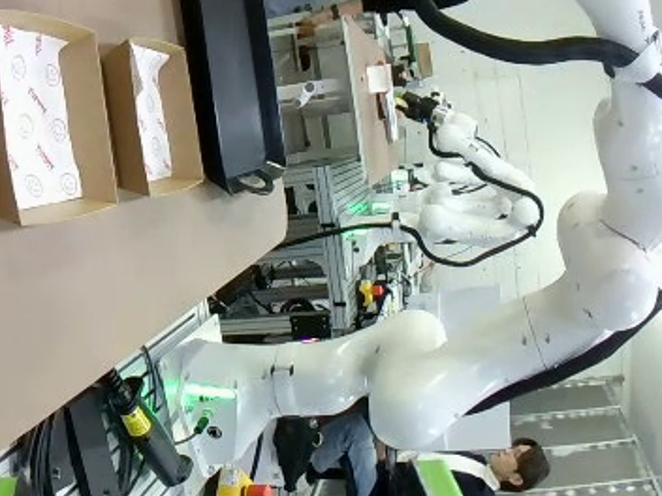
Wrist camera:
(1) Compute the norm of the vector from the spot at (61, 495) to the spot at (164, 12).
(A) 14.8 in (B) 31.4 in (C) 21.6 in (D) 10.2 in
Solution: (C) 21.6 in
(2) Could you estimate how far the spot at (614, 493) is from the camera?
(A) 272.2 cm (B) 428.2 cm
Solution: (B) 428.2 cm
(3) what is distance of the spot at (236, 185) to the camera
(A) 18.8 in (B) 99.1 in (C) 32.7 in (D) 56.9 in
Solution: (C) 32.7 in
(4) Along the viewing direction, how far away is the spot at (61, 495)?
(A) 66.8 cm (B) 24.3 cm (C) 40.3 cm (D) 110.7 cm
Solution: (A) 66.8 cm
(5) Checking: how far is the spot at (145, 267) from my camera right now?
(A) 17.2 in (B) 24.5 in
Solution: (B) 24.5 in
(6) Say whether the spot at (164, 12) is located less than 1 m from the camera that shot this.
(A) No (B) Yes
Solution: (B) Yes
